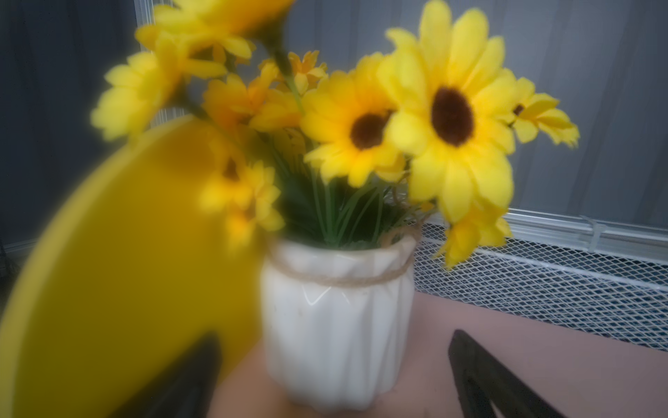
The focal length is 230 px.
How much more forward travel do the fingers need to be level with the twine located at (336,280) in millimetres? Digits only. 12
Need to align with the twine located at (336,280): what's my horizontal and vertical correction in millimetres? 1 right, then 19 up
